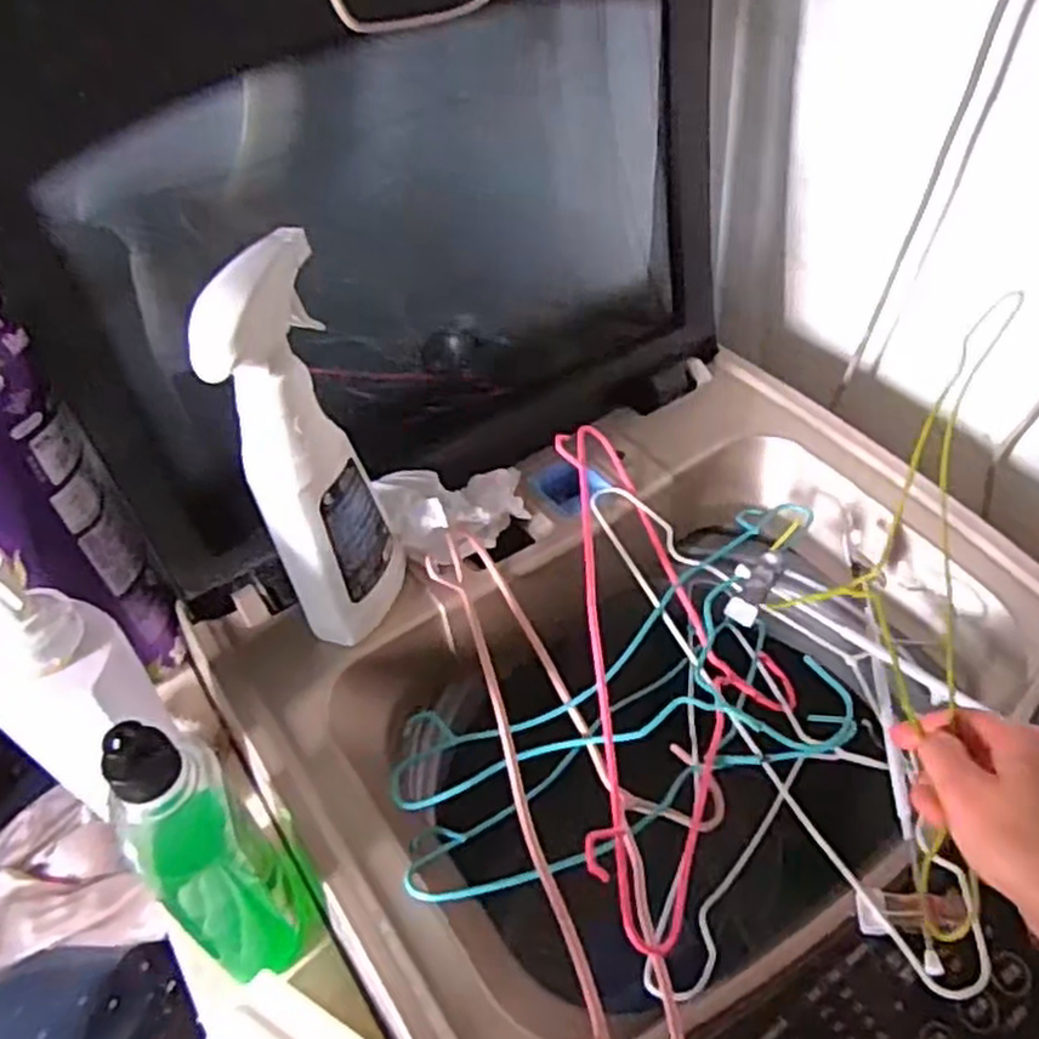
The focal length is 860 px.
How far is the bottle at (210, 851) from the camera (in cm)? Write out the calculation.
Edges: (111, 728), (294, 966)
Real size: about 15.3 cm
Size in pixels = sqrt((294 - 111)^2 + (966 - 728)^2) = 300 px
Distance = focal length * real size / size in pixels = 860 * 15.3 / 300 = 43.9 cm
